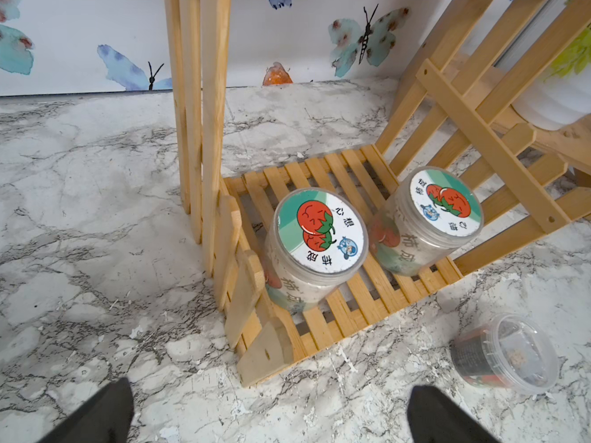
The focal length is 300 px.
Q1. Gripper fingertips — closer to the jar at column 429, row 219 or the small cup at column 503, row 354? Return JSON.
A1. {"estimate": "jar"}

